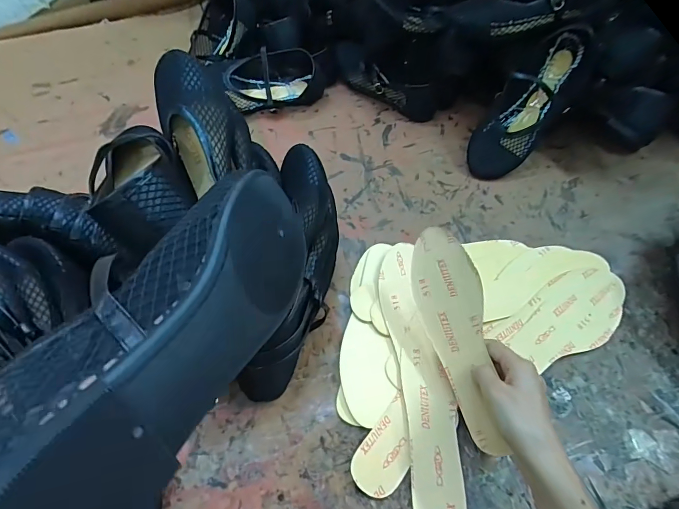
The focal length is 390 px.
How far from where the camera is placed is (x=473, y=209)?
593 millimetres

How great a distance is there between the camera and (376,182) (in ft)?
2.038

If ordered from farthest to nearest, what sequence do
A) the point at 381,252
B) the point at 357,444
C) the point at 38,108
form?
the point at 38,108 > the point at 381,252 > the point at 357,444

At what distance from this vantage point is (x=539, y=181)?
63.0cm

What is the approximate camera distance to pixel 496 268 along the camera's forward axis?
0.515 meters

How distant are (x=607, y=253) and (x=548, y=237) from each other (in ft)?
0.253

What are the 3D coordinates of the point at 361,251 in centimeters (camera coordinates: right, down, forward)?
(3.1, -0.4, 54.6)

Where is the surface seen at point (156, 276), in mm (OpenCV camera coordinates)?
(-86, 10, 182)

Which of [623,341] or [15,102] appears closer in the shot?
[623,341]

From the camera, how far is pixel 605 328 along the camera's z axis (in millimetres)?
484

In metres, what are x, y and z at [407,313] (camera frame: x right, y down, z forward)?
(0.085, 0.074, 0.480)

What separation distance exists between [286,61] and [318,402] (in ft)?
1.969

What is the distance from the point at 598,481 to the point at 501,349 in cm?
17.3

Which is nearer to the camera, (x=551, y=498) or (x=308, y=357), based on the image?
(x=551, y=498)

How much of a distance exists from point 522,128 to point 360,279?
36.4 centimetres

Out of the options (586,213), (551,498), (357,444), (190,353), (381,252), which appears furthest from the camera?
(586,213)

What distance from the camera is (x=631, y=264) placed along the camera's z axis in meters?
0.530

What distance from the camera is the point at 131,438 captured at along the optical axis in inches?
5.68

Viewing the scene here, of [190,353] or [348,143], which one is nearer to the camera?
[190,353]

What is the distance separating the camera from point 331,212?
18.27 inches

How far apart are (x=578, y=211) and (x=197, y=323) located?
60.3cm

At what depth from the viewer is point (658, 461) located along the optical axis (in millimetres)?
407

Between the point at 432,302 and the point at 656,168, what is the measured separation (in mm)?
535
